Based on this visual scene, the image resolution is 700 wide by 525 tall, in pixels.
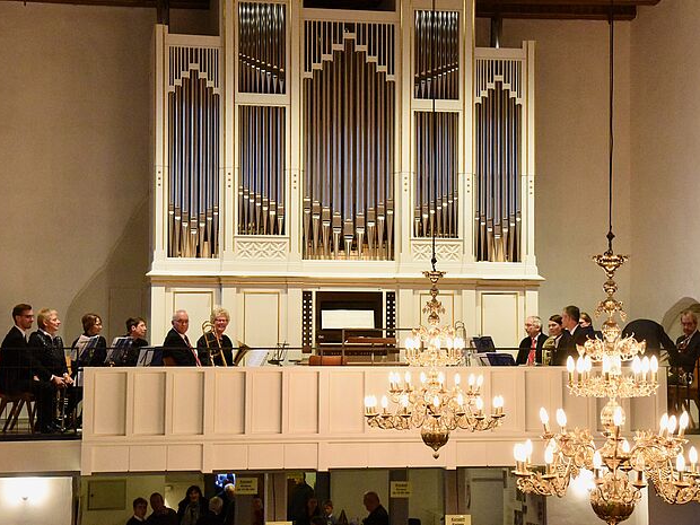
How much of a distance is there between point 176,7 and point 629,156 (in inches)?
283

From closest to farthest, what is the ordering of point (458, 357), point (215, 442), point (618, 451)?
point (618, 451) → point (458, 357) → point (215, 442)

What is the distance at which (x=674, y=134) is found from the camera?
1743cm

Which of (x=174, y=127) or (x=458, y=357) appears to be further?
(x=174, y=127)

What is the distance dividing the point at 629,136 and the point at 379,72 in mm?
4502

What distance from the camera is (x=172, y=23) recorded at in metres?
18.3

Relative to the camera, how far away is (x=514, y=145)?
1710 centimetres

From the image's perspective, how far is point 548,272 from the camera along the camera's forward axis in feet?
61.8

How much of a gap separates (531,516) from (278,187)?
5.39 metres

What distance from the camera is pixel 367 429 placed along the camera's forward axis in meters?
13.8

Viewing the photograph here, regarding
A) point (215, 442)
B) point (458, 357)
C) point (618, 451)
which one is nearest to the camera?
point (618, 451)

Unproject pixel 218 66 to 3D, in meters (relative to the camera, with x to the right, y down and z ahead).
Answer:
(-1.77, -2.64, 16.80)

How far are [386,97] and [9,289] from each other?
6.03m

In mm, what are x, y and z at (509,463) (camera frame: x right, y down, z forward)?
(1788, 2249, 13912)

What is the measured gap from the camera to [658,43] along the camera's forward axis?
1809cm

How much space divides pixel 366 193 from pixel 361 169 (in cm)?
33

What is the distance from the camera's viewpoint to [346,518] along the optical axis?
50.3ft

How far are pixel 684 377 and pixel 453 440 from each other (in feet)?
9.22

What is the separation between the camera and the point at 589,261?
61.9 feet

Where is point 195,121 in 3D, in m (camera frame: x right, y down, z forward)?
(-2.05, -1.88, 16.68)

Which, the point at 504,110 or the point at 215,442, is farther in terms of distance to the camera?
the point at 504,110

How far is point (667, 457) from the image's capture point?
26.5 ft

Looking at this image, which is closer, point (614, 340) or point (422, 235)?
point (614, 340)
